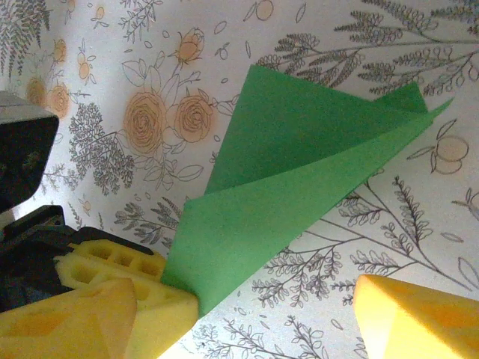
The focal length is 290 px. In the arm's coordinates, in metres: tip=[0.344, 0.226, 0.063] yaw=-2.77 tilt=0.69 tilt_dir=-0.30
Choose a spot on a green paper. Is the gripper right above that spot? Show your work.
Green paper: at (303, 142)
Where the gripper would land: (302, 252)
Offset right in the image ≈ 0.003 m
Offset up in the image ≈ 0.051 m
Image right, in the arm's axes = (cos(yaw), sin(yaw)) = (cos(-2.77), sin(-2.77)) = (-0.932, -0.363)
Image up, in the arm's axes = (-sin(yaw), cos(yaw)) = (0.363, -0.932)
Move = offset right × image right + offset up × image up = 0.003 × (-0.932, -0.363) + 0.051 × (0.363, -0.932) = (0.016, -0.049) m
Target = tip + move = (0.344, 0.226) + (0.016, -0.049) = (0.360, 0.177) m
Distance to move = √(0.016² + (-0.049)²) = 0.052 m
Lined up (within 0.02 m)? 0.052 ≥ 0.02, so no
